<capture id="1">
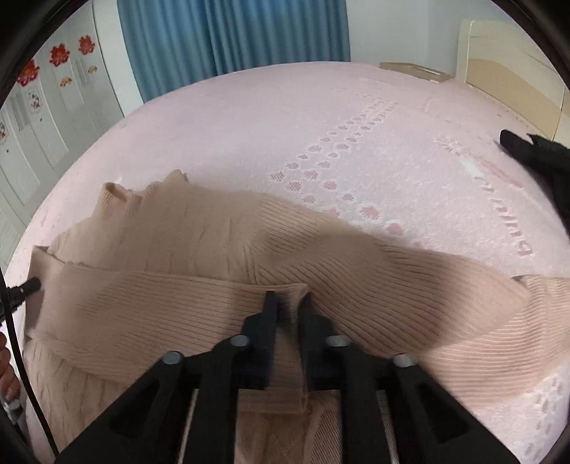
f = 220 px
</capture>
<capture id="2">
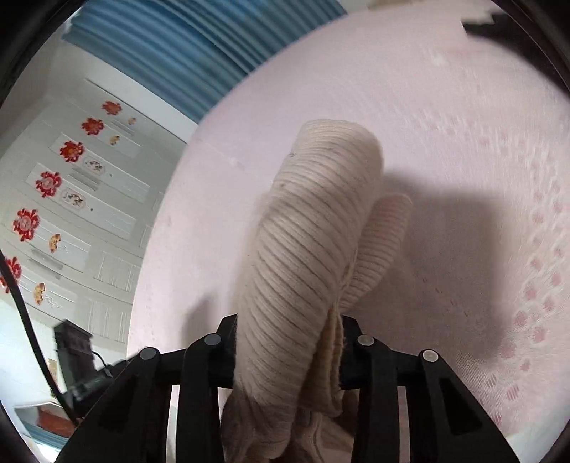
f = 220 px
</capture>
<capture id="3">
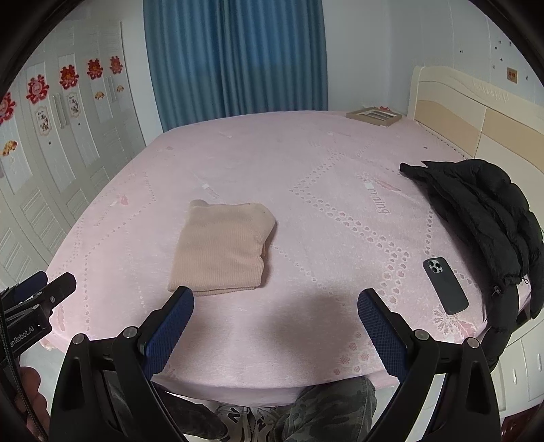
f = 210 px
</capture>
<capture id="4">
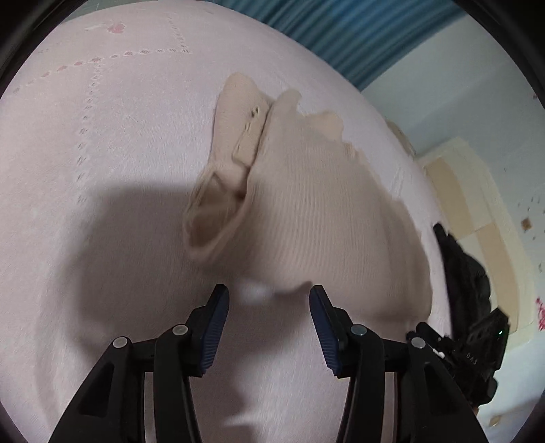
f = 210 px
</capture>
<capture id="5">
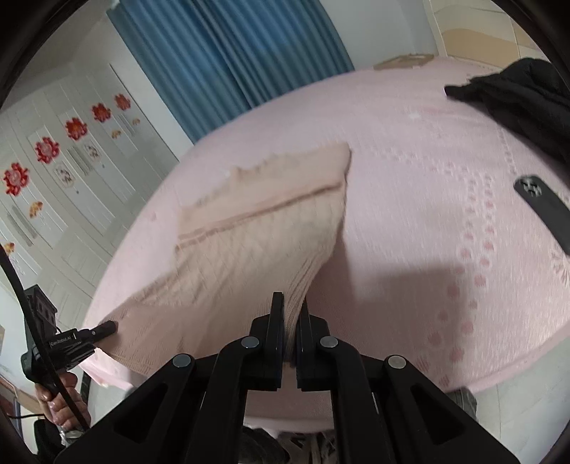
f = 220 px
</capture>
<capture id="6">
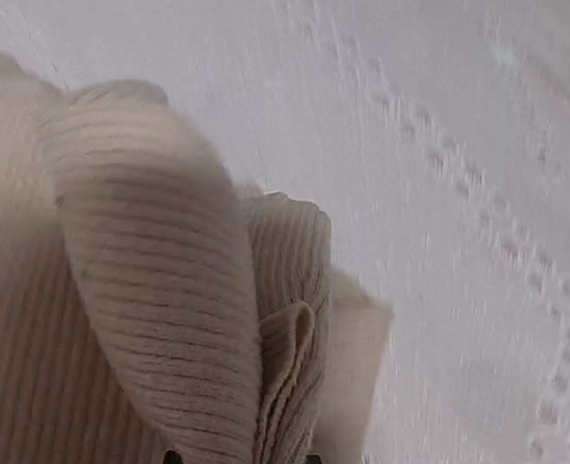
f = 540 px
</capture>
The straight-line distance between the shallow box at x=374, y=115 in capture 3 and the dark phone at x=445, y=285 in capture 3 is 143 cm.
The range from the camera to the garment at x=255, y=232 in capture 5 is 36 cm.
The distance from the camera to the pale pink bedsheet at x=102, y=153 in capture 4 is 10 cm.
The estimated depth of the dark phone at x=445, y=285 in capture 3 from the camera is 33 cm.
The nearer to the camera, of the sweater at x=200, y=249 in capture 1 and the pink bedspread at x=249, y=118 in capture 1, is the sweater.
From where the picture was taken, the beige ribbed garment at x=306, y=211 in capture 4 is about 16 cm away.
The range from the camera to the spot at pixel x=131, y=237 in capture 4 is 10 cm.
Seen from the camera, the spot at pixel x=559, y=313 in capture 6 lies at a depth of 31 cm.
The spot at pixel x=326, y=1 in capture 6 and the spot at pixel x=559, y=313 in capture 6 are 29 cm apart.
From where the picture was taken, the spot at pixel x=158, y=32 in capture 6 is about 31 cm away.
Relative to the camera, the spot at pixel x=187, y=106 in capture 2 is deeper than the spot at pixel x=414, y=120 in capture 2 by 156 cm.
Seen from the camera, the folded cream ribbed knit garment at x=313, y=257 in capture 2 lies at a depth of 8 cm.
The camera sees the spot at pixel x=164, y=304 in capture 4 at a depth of 10 cm.
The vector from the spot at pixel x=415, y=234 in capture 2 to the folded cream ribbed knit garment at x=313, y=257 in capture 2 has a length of 15 cm.
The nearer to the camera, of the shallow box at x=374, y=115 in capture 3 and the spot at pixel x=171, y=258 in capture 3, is the spot at pixel x=171, y=258 in capture 3.
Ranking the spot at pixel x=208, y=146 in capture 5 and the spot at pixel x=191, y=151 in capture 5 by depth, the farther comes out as the spot at pixel x=191, y=151 in capture 5.
